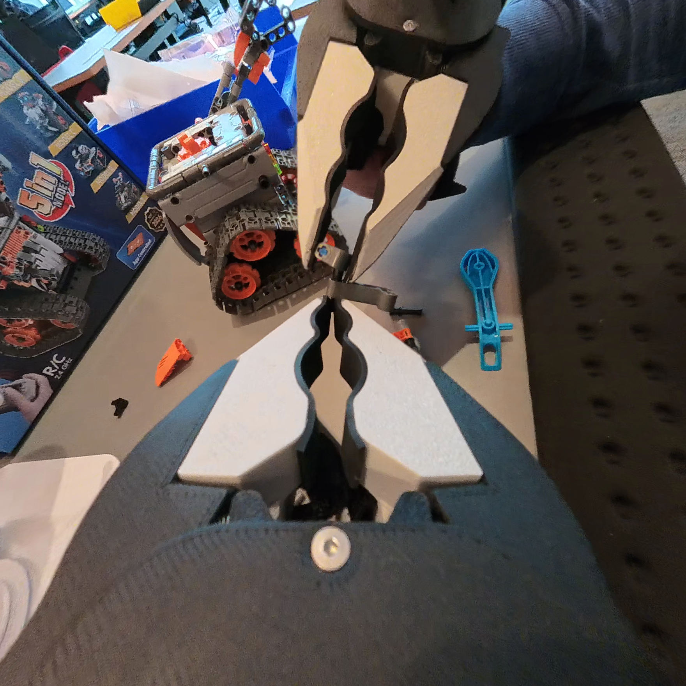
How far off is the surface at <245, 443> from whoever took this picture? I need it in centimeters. Roughly 7.0cm.
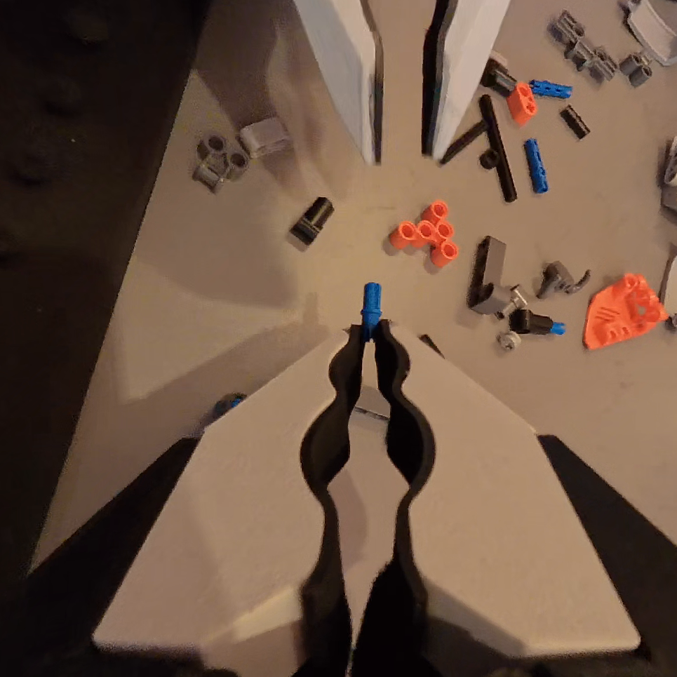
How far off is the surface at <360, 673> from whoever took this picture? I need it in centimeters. Roughly 16.2cm.
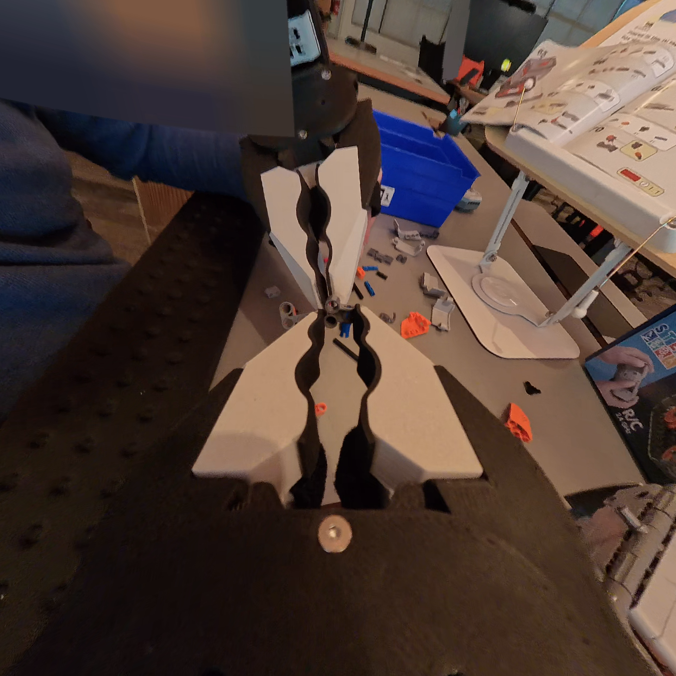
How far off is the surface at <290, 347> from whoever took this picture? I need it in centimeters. Roughly 10.3cm.
